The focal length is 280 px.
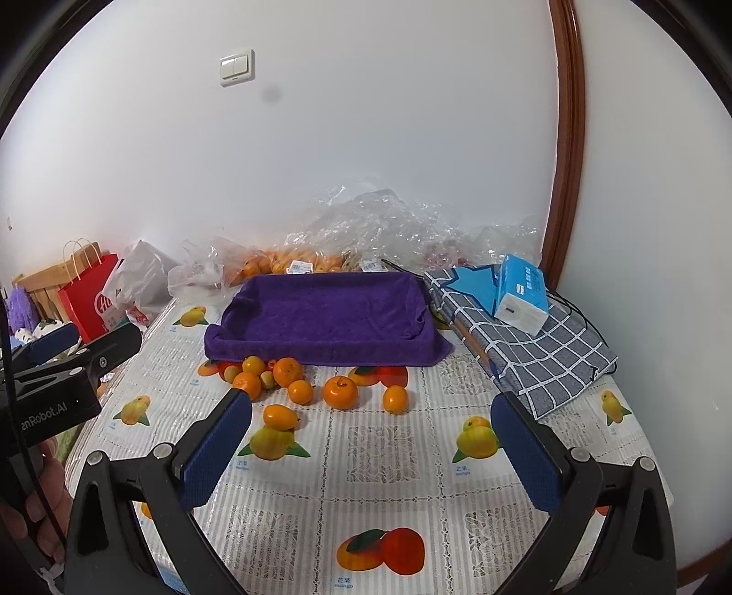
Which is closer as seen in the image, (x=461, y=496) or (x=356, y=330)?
(x=461, y=496)

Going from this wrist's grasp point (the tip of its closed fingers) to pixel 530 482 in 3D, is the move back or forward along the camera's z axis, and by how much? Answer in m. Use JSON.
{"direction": "back", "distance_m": 0.060}

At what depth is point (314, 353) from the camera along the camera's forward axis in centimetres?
39.1

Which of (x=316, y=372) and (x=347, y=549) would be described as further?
(x=316, y=372)

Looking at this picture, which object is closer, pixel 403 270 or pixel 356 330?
pixel 356 330

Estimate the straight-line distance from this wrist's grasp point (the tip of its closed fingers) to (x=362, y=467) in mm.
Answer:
195

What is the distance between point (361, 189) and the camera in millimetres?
610

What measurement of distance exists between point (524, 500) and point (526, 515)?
0.72 inches

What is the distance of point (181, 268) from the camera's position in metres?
0.46

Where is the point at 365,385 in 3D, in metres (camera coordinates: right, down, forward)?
(-0.009, 0.100, 0.373)

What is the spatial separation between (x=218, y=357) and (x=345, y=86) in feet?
1.97

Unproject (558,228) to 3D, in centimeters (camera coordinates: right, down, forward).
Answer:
(49.3, -21.9, 60.3)

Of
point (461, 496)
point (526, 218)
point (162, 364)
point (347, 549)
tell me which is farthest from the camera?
point (526, 218)

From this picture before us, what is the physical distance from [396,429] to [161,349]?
17.25 inches

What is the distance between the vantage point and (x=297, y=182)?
598mm

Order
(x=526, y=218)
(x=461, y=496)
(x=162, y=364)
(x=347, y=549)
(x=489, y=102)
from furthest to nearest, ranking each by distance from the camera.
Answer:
(x=526, y=218)
(x=489, y=102)
(x=162, y=364)
(x=461, y=496)
(x=347, y=549)

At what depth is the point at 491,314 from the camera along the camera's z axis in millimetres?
453

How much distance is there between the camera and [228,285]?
0.56 m

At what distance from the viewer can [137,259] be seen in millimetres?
523

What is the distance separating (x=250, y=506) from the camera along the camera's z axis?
0.22 meters

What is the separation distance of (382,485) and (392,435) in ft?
0.22

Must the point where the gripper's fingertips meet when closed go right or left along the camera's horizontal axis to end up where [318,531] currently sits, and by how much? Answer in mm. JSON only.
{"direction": "left", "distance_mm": 54}

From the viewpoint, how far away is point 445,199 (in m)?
0.62

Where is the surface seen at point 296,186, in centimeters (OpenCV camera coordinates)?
(-17.7, -29.5, 60.3)

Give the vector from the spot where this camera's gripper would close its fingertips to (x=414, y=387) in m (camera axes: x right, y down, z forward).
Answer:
(0.056, 0.066, 0.240)

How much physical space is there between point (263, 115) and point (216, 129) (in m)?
0.13

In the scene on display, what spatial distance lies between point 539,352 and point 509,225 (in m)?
0.39
